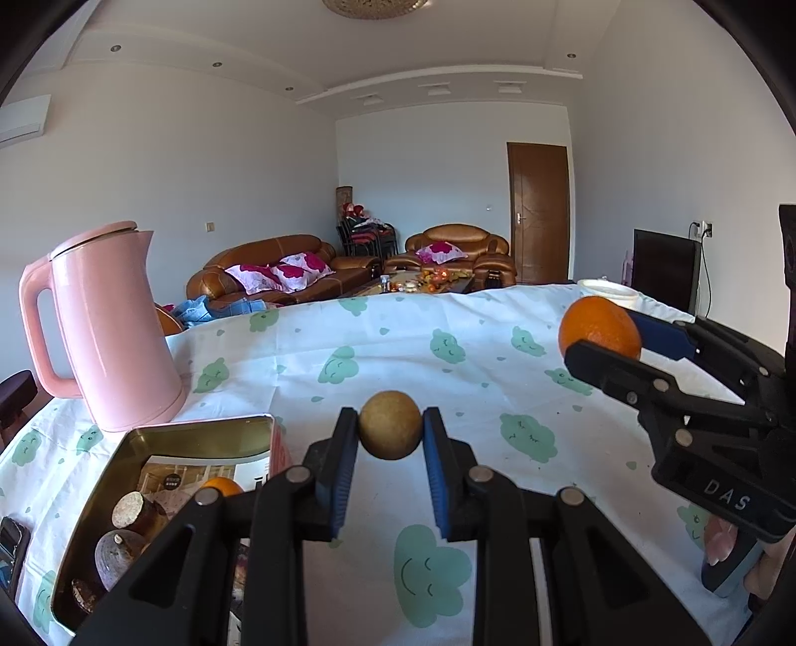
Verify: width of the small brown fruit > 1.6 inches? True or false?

False.

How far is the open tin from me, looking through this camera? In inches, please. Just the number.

8.0

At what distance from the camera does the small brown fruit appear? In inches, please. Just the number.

4.1

